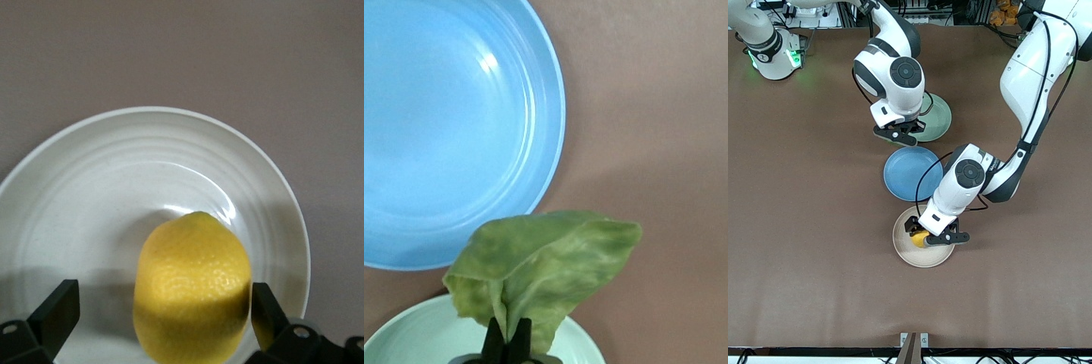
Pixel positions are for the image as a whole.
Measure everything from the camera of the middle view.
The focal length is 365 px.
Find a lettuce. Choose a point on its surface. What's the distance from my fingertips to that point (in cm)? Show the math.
Where the fingertips would meet: at (510, 335), depth ≈ 16.4 cm
Lettuce: at (542, 269), depth ≈ 15.3 cm
Forward = object depth - fingertip depth = 15.3 - 16.4 = -1.1 cm
Right of the fingertips ≈ 1.4 cm
Down from the fingertips ≈ -3.2 cm
Straight-line distance = √(forward² + right² + down²) = √((-1.1)² + 1.4² + (-3.2)²) = 3.7 cm
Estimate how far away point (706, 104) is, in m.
0.258
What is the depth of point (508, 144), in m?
0.242
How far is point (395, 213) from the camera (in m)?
0.246
